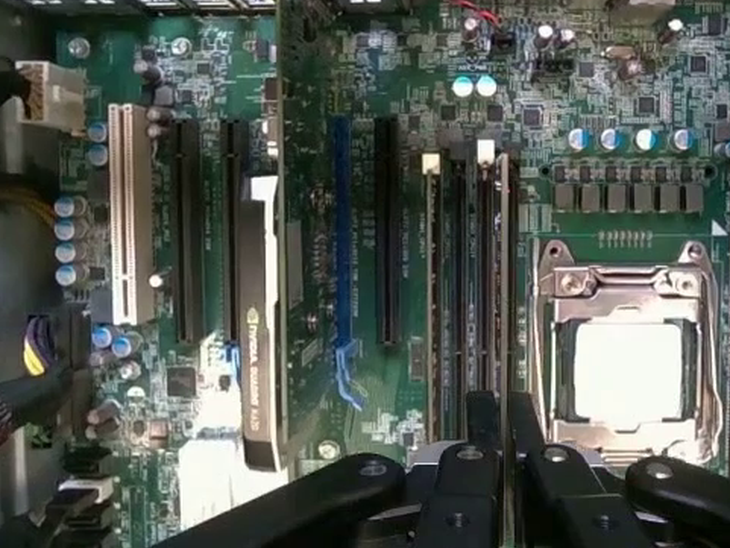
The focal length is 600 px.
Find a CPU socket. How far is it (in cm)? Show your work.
Position in the image: (626, 375)
Endpoints: (533, 353), (715, 353)
Apparent span = 715 - 533 = 182 px
Physical span: about 7.4 cm
Distance from the camera = focal length * physical span / apparent span = 600 * 7.4 / 182 = 24.4 cm
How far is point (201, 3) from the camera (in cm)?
23.0
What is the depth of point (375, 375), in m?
0.246
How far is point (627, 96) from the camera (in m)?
0.239
